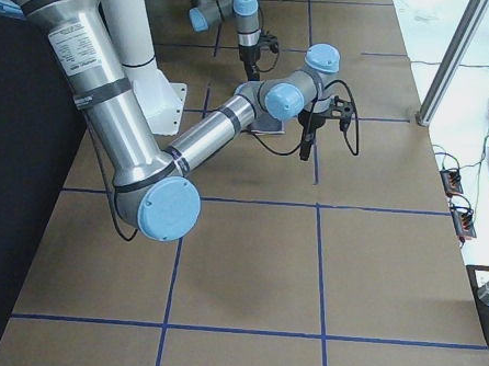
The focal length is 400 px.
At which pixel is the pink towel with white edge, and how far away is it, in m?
(263, 117), 0.971 m
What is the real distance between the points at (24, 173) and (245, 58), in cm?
80.3
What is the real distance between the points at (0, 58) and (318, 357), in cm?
109.2
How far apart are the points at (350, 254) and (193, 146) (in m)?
0.551
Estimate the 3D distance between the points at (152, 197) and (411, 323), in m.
0.746
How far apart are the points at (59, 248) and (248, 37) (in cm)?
88.8
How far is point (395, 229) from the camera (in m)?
1.193
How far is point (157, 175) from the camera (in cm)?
67.7
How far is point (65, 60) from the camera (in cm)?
60.7
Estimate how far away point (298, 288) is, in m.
1.082
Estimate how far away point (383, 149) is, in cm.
137.7
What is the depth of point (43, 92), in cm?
126.4
